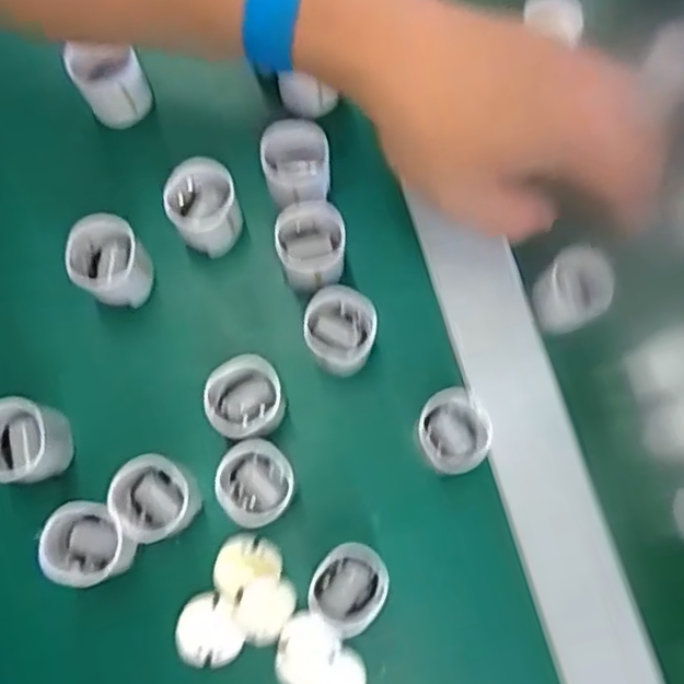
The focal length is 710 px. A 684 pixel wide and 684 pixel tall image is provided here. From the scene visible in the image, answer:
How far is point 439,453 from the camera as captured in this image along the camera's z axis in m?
0.298

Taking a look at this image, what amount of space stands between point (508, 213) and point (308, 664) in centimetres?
20.6

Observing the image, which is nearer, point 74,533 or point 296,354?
point 74,533

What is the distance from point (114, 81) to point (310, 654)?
267 mm

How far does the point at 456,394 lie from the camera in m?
0.301

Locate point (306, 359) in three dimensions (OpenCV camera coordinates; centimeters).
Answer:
(-1.7, 0.8, 35.3)

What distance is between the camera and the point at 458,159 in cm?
27.9

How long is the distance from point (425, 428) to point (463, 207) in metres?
0.095

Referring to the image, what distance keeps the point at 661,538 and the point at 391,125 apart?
540 millimetres

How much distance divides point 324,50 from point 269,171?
0.073 meters

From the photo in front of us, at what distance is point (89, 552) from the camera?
30.8 cm

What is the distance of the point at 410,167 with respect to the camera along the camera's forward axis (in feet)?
0.957

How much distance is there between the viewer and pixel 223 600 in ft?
1.012

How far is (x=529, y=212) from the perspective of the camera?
11.59 inches

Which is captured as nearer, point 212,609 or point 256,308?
point 212,609

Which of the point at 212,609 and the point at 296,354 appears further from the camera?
the point at 296,354

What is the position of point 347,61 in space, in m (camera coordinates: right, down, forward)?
(0.002, -0.106, 0.266)

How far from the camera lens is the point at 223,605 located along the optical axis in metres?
0.307

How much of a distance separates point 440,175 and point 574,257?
0.084m

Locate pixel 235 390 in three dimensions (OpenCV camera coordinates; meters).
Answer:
(-0.046, 0.021, 0.318)

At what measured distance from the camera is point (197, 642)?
1.001 feet
